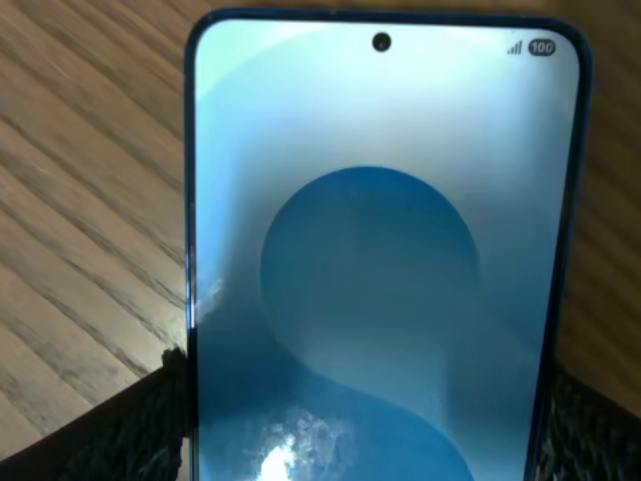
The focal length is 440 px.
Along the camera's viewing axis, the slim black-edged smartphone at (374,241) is 8.4 centimetres out.
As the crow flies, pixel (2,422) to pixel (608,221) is 14.8 centimetres.
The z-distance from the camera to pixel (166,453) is 9.7 centimetres.
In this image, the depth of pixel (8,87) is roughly 9.9 centimetres.
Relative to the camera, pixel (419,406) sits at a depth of 8.8 centimetres.
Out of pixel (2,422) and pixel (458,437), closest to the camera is pixel (458,437).
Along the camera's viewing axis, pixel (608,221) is 8.2 centimetres out.
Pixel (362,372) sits 8.8 centimetres from the camera.
